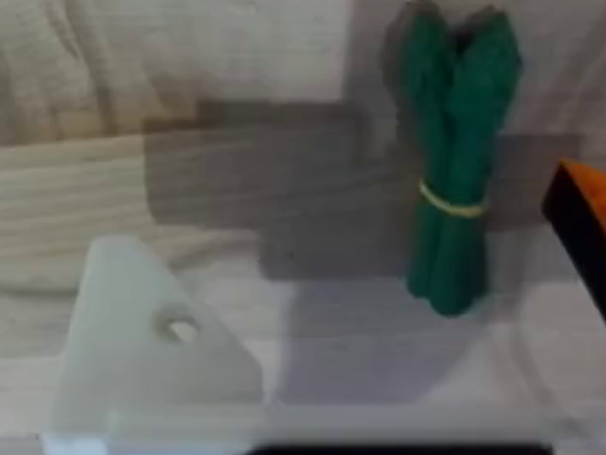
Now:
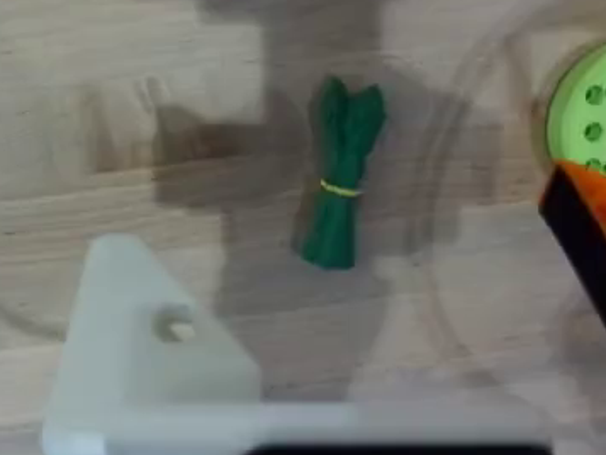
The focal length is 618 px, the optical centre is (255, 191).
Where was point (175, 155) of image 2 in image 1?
[127, 123]
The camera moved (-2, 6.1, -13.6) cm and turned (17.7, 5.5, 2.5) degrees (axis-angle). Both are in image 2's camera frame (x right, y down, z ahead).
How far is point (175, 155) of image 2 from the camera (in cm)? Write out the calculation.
Same point in image 1: (127, 123)
Lens distortion: small
Without the rotation = (127, 123) rotated by (-17.7, -5.5, -2.5) degrees = (62, 324)
Shift in y = 324 - 155 = 169 px
Pixels from centre = 324 - 191 = 133 px
Depth = (focal length * move down - pixels from centre * move ahead) / shift = (618 * 6.1 - 133 * (-13.6)) / 169 = (3769.8 - (-1808.8)) / 169 = 5578.6 / 169 = 33.0 cm
